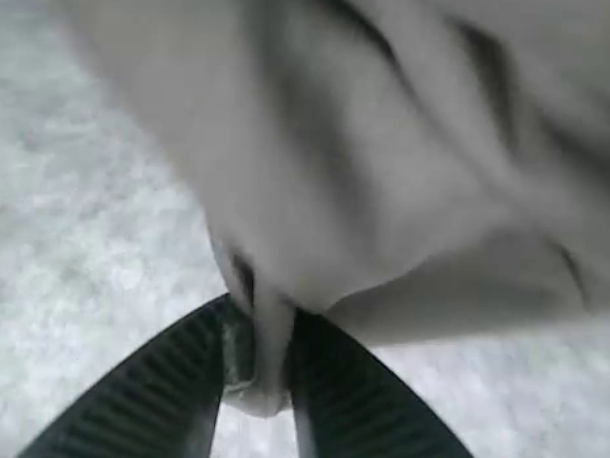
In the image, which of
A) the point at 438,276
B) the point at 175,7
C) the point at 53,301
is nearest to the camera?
the point at 175,7

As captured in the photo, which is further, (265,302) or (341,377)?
(265,302)

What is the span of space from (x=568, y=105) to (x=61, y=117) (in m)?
0.094

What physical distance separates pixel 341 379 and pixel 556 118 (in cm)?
5.8

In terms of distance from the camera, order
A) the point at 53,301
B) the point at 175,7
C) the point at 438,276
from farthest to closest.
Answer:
the point at 53,301 > the point at 438,276 > the point at 175,7

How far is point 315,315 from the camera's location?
5.03 inches

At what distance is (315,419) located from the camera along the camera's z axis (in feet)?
0.317

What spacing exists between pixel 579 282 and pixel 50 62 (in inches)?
4.43

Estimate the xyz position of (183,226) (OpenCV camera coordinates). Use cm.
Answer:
(-2.7, -0.1, 13.1)

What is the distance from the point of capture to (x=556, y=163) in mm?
103

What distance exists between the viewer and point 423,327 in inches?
5.33

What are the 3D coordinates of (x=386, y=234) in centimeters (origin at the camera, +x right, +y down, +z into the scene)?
(1.6, 0.1, 11.5)

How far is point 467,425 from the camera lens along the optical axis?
0.543 ft

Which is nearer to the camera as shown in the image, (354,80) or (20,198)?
(354,80)

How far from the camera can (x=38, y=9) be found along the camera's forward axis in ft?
0.336

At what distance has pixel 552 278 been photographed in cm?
12.3

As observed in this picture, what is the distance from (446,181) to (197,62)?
4.9cm

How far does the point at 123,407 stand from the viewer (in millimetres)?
94

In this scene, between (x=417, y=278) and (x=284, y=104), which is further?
(x=417, y=278)

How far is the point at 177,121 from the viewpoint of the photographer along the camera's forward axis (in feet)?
0.353

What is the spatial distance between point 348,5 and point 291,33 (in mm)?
10

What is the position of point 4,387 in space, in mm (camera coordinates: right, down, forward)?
(-92, 48, 182)

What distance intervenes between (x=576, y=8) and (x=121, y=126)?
0.271 feet
